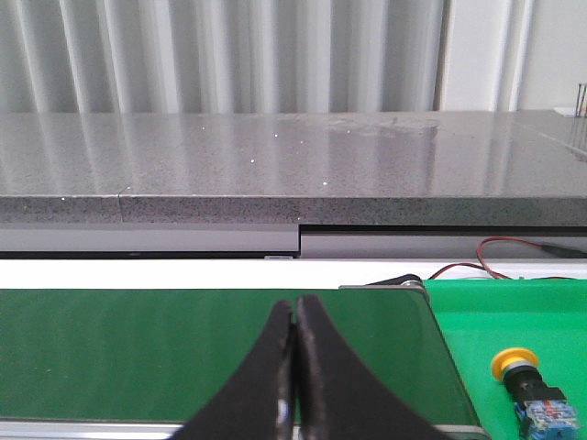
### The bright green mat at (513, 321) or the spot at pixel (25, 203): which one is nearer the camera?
The bright green mat at (513, 321)

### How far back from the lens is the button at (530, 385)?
34.8 centimetres

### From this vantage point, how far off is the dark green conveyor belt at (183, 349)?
33.4 centimetres

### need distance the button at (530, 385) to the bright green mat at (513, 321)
13.2 centimetres

